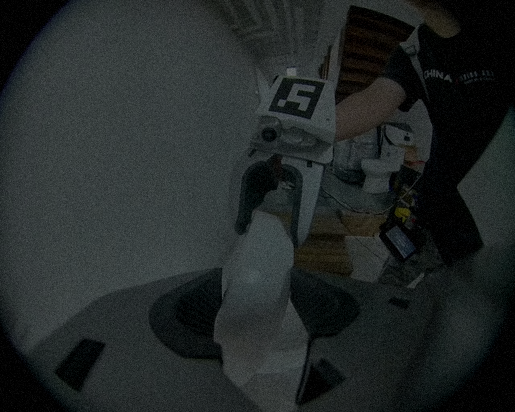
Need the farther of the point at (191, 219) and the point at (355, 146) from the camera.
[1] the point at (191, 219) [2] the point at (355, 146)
2
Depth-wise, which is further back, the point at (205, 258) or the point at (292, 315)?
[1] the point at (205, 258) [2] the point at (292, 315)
1
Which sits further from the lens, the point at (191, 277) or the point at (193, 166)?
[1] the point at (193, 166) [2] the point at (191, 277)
1
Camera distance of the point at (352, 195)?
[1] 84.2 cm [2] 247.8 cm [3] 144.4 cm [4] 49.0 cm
3
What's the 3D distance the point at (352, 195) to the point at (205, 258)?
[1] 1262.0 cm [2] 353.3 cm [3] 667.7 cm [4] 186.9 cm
4
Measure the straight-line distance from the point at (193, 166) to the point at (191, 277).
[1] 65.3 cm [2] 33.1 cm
1
